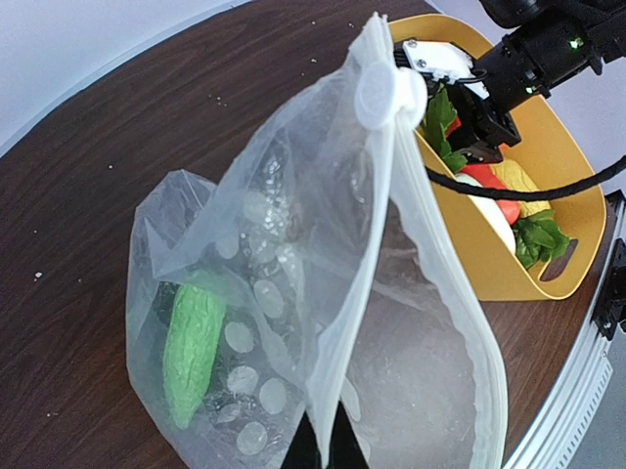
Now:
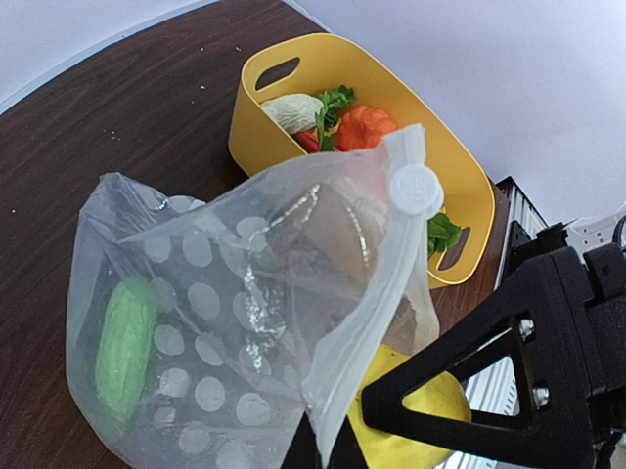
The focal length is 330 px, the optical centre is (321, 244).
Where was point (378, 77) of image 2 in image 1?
hidden
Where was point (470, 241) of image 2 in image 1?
[577, 254]
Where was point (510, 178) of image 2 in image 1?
[619, 191]
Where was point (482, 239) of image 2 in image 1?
[590, 254]
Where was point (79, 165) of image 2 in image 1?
[182, 127]
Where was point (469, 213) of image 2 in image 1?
[578, 224]
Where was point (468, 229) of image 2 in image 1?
[575, 241]
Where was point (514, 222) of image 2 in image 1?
[618, 240]
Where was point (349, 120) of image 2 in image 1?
hidden
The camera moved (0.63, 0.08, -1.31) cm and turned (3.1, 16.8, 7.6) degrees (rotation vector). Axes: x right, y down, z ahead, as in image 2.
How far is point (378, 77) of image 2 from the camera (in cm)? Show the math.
Same point in image 1: hidden, so can't triangulate
Depth by eye: about 39.1 cm
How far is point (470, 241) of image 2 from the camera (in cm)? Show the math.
Same point in image 1: (577, 254)
Lens distortion: too large to triangulate
Depth by eye: about 36.0 cm
